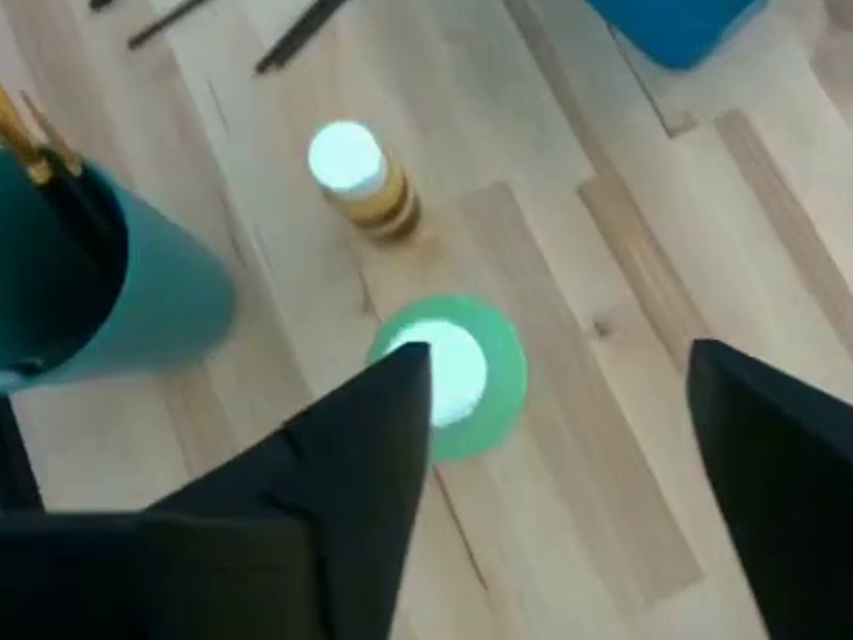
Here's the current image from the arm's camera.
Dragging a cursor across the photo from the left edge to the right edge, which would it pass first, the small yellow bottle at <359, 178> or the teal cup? The teal cup.
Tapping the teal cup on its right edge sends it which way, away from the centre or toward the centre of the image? Away from the centre.
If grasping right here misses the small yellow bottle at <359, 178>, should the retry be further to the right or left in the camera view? Left.
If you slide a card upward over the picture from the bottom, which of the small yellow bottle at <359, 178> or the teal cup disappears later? The small yellow bottle.
